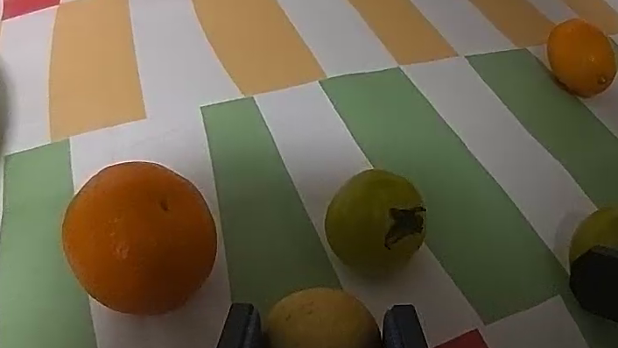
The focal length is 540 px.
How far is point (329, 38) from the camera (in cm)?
23.2
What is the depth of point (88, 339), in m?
0.132
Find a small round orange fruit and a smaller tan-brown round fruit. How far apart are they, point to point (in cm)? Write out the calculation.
Small round orange fruit: pixel (140, 230), depth ≈ 12.0 cm
Smaller tan-brown round fruit: pixel (319, 333), depth ≈ 11.5 cm
Offset in the image plane ≈ 4.7 cm
Depth offset = 12.0 - 11.5 = 0.5 cm
Total distance = sqrt(offset in the image plane^2 + depth offset^2) = sqrt(4.7^2 + 0.5^2) = 4.7 cm
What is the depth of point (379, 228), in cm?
13.7
